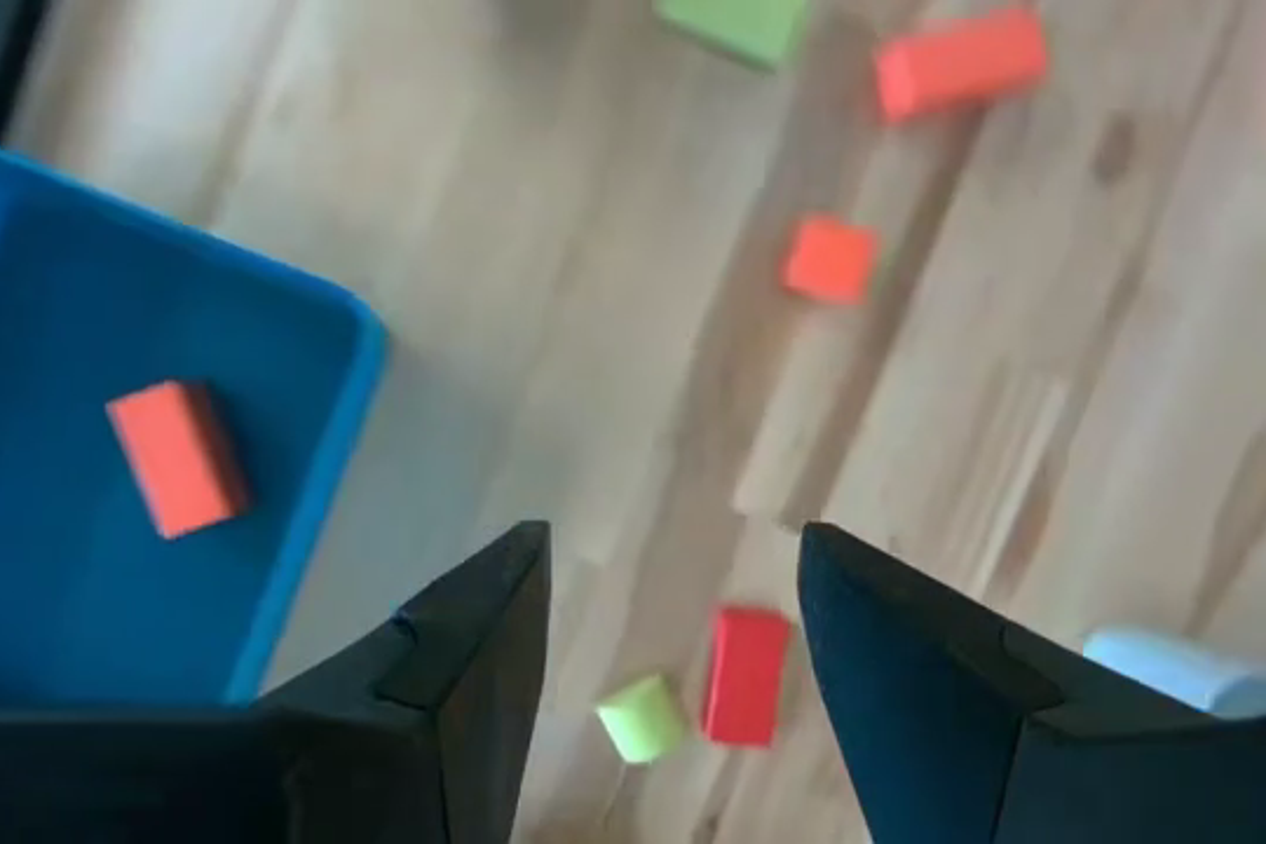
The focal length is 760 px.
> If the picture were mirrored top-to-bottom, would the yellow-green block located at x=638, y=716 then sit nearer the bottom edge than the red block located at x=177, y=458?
No.
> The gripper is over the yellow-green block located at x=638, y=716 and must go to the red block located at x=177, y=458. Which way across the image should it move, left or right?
Left.
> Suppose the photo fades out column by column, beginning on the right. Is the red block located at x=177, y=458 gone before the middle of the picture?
No.
